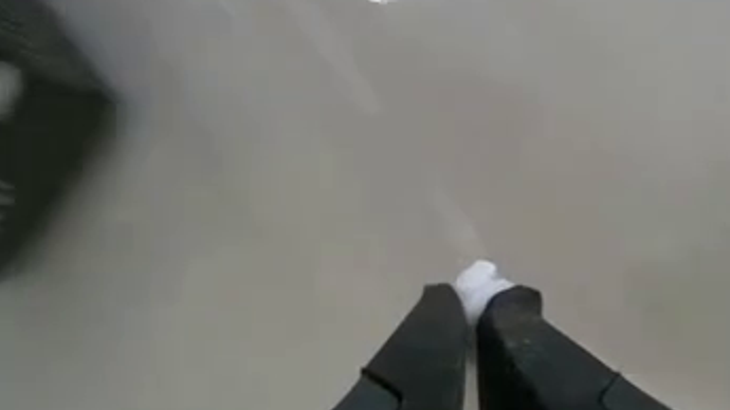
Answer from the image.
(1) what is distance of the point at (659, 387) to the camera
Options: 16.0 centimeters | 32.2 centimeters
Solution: 16.0 centimeters
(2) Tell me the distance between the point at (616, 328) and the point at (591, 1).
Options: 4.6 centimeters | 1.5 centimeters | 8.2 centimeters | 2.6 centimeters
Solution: 8.2 centimeters
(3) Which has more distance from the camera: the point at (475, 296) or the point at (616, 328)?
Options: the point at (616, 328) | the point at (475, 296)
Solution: the point at (616, 328)
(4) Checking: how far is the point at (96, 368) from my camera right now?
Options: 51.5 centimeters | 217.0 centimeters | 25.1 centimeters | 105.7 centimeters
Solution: 25.1 centimeters
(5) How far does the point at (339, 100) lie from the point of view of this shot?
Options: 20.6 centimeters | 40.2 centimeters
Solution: 20.6 centimeters
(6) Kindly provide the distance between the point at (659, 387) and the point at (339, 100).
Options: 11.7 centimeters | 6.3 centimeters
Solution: 11.7 centimeters
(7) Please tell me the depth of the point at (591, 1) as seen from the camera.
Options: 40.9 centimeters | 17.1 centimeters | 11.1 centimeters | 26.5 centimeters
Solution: 17.1 centimeters
